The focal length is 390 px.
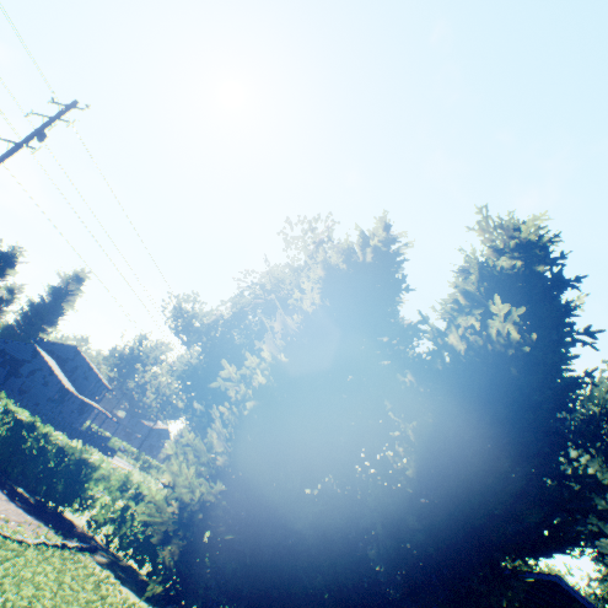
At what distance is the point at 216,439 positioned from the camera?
1000 cm

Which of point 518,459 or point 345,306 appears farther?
point 345,306

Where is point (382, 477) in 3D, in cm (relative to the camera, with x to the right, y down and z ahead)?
(178, 395, 928)

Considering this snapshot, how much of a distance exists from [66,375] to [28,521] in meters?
53.3

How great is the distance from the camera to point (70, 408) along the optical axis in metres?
54.9

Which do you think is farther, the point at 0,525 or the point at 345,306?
the point at 345,306

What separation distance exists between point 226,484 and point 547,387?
26.1 ft

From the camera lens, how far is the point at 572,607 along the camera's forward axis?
782cm

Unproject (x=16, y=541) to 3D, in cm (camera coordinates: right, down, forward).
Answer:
(-570, 468, 777)

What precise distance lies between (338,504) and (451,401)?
3479 mm

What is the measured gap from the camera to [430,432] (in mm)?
9901

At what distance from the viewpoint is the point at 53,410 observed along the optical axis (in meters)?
50.0

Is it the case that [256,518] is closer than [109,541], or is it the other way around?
[256,518]

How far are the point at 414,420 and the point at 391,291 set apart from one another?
373cm

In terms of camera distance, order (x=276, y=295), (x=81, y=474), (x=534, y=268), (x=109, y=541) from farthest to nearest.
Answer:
(x=276, y=295)
(x=81, y=474)
(x=109, y=541)
(x=534, y=268)

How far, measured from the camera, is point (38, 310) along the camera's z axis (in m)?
72.4

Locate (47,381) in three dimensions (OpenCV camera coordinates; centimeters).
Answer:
(-3116, 934, 4680)

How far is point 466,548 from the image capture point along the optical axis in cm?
805

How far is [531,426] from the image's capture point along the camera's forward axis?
9.07 m

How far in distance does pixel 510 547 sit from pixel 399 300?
7.12 meters

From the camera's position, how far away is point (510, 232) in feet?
38.6

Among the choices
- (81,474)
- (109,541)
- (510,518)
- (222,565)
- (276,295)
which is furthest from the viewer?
(276,295)

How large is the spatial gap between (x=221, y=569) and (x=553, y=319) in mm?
10080
